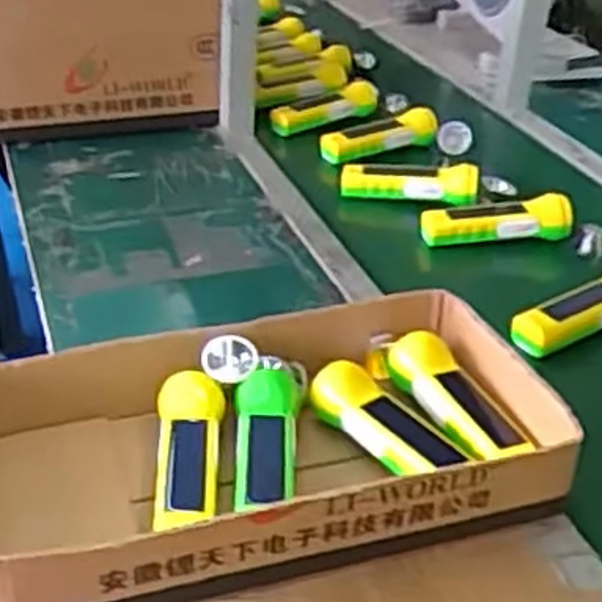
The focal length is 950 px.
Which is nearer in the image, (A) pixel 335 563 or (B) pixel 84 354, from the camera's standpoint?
(A) pixel 335 563

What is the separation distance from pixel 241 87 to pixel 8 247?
0.98 metres

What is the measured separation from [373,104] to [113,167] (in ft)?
1.26

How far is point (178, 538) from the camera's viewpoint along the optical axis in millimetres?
578

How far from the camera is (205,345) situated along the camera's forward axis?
754 millimetres

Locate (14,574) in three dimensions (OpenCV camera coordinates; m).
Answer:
(-0.168, 0.161, 0.550)

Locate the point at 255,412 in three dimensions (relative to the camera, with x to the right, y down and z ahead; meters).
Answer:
(-0.035, 0.086, 0.726)

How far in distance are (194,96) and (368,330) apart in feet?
1.90

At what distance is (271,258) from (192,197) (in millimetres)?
178

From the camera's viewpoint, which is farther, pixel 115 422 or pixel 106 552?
pixel 115 422

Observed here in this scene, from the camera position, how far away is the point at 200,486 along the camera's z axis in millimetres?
712

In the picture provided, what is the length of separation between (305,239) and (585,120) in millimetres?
670

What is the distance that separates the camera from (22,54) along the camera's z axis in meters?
1.19

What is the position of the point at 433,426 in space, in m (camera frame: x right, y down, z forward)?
(0.101, 0.096, 0.732)

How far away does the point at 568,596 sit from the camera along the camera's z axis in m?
0.65

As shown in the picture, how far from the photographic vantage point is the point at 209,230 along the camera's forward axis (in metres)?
1.05

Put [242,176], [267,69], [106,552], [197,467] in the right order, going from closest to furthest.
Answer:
[106,552], [197,467], [242,176], [267,69]

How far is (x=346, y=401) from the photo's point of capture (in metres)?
0.73

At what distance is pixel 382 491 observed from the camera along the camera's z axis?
61.6 cm

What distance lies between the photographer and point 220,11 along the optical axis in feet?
4.00

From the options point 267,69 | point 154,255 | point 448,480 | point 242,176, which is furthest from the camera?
point 267,69

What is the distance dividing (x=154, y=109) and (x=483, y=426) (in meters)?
0.72

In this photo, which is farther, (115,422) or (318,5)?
(318,5)
